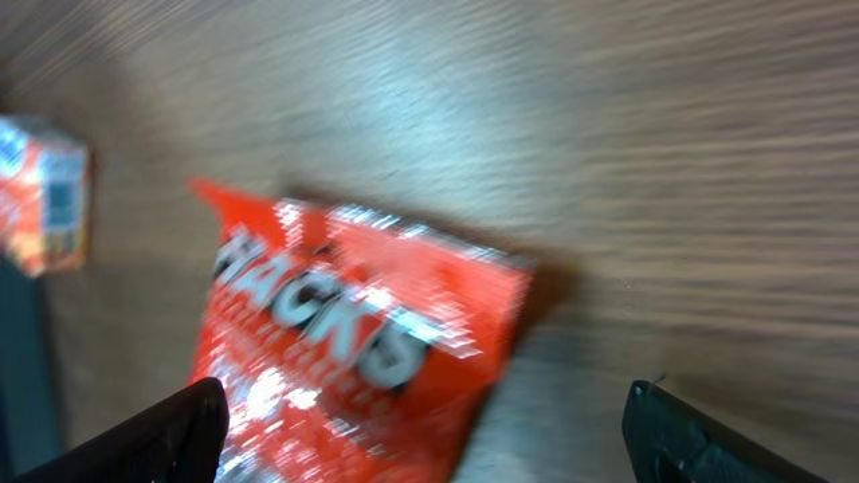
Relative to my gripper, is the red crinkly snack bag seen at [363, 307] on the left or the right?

left

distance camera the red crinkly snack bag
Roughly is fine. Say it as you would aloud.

twelve centimetres

